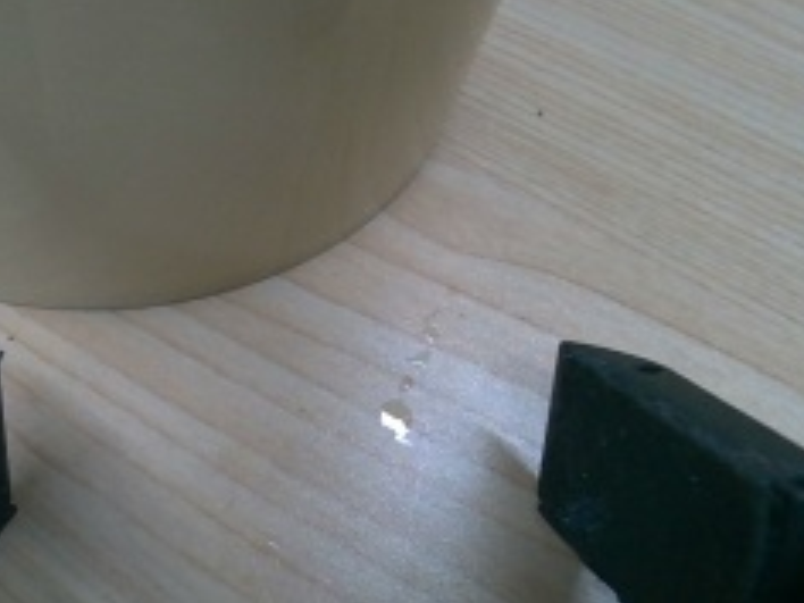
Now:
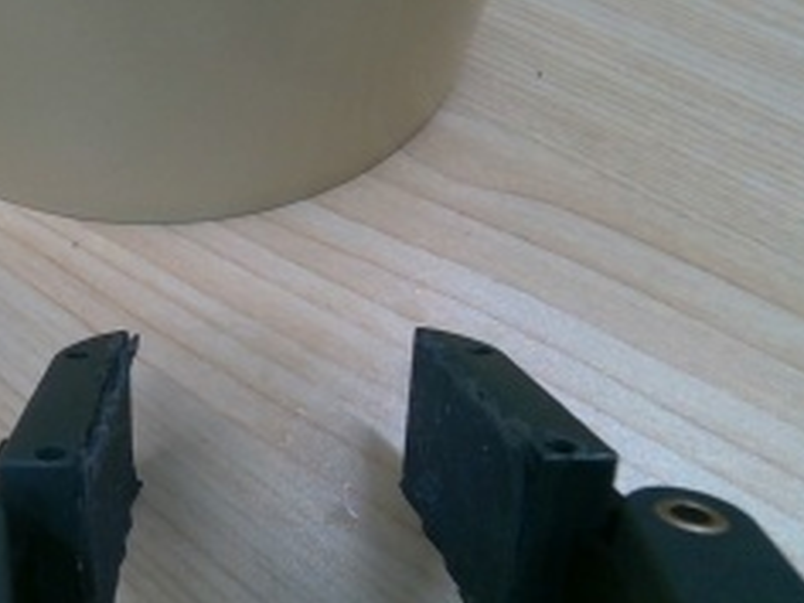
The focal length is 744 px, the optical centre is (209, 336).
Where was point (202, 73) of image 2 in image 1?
[143, 162]
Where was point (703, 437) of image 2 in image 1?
hidden
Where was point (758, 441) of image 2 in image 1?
hidden
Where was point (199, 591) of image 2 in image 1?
out of view
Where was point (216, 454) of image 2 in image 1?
out of view
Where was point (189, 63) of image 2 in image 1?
[125, 152]
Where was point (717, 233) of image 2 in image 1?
[743, 308]
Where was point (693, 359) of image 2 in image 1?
hidden
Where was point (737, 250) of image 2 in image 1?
[766, 329]
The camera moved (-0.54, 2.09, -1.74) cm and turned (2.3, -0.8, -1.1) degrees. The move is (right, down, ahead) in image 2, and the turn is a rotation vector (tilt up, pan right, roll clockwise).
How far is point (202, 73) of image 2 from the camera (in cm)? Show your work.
Same point in image 1: (143, 162)
Lens distortion: small
Without the rotation = (143, 162) rotated by (-2.3, 0.8, 1.1) degrees = (157, 192)
Shift in y = 192 - 73 = 119 px
Pixels from centre = 192 - 336 = -144 px
Depth = (focal length * move down - pixels from centre * move ahead) / shift = (744 * 2.09 - (-144) * (-1.74)) / 119 = (1554.96 - 250.56) / 119 = 1304.4 / 119 = 11.0 cm
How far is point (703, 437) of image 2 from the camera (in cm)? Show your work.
Same point in image 1: hidden, so can't triangulate
Depth: about 11.4 cm
